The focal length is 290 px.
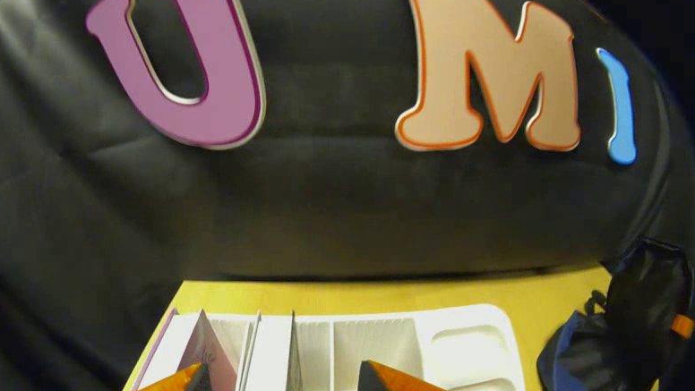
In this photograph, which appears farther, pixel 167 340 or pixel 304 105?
pixel 304 105

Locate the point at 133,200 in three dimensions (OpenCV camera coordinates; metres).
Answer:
(-0.356, -0.005, 0.388)

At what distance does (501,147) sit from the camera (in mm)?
371

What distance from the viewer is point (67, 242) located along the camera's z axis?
0.340 metres

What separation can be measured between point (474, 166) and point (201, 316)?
400 millimetres

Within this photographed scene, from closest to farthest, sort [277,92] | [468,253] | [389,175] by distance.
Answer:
[277,92] < [389,175] < [468,253]

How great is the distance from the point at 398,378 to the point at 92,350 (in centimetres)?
70.3

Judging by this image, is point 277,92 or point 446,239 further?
point 446,239

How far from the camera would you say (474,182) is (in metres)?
0.406

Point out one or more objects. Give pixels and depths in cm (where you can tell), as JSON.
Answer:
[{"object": "schoolbag", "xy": [582, 370]}, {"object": "white plastic slotted bookshelf", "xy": [390, 339], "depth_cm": 26.8}]

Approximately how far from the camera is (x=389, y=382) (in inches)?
4.11

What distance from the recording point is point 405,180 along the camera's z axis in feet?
1.327

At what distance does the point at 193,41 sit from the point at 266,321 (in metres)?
0.312

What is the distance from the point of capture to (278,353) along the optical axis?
156 mm

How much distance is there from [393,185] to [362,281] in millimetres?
231

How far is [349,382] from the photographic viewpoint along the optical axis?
293mm

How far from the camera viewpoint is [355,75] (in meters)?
0.320

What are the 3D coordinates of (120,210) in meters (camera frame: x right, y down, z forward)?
(-0.395, 0.012, 0.391)
